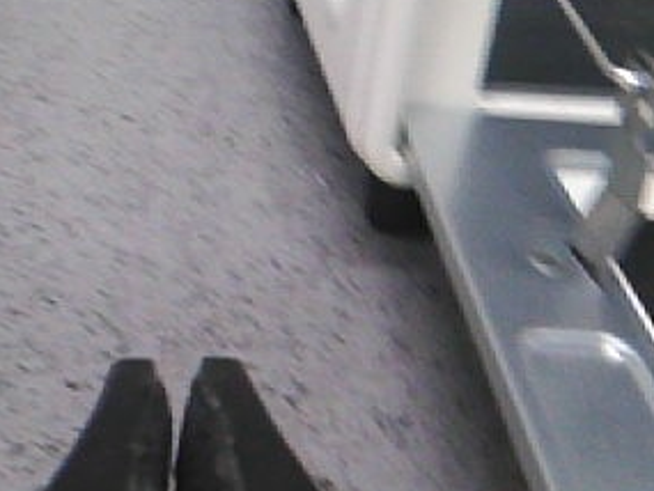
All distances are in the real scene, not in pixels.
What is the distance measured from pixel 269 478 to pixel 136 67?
28.6 cm

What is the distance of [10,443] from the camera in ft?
0.697

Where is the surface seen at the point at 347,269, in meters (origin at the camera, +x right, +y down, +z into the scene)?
(0.005, 0.006, 0.276)

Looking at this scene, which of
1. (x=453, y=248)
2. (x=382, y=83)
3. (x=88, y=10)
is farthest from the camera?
(x=88, y=10)

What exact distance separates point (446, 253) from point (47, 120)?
0.150 meters

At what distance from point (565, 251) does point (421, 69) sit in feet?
0.184

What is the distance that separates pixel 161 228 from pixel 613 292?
11.5 centimetres

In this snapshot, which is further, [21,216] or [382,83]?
[21,216]

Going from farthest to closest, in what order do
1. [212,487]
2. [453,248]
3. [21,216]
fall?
[21,216] > [453,248] > [212,487]

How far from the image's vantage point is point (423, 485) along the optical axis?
0.221 m

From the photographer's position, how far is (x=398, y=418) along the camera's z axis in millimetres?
235

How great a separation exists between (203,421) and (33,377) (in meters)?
0.140

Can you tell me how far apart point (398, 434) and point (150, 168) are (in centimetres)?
11.2

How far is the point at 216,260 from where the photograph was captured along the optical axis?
0.893 ft

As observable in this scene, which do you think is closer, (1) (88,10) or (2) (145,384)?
(2) (145,384)

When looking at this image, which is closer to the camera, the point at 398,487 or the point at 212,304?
the point at 398,487

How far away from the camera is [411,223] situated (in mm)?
287

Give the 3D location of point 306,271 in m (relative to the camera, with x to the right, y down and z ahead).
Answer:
(-0.005, 0.006, 0.274)

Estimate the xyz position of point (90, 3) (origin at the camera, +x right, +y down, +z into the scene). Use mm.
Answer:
(-86, -89, 403)

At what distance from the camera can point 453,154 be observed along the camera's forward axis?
24.4 centimetres

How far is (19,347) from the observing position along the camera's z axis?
0.235 meters

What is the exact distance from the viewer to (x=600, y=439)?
0.590ft

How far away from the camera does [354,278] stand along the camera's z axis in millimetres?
274
